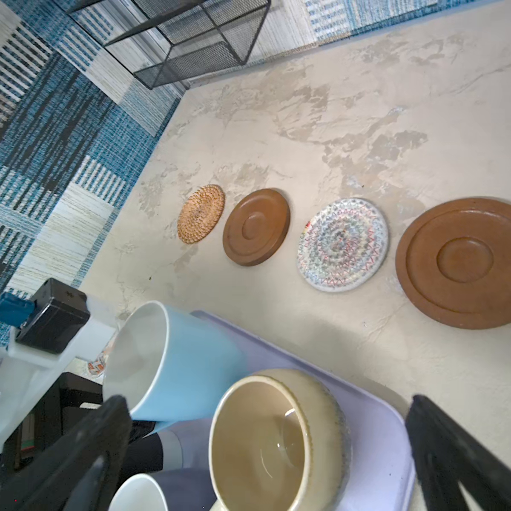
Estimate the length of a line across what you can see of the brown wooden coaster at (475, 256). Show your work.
True span ≈ 10.9 cm
Opposite edges: (474, 198), (474, 328)
Apparent span = 328 - 198 = 130 px
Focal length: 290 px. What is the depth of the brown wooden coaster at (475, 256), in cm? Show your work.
Depth = focal length × true span / apparent span = 290 × 10.9 / 130 = 24.3 cm
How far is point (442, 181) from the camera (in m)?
0.294
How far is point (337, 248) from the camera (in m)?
0.322
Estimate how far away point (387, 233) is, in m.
0.298
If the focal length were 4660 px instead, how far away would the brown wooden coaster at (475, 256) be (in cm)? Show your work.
Depth = focal length × true span / apparent span = 4660 × 10.9 / 130 = 390.7 cm
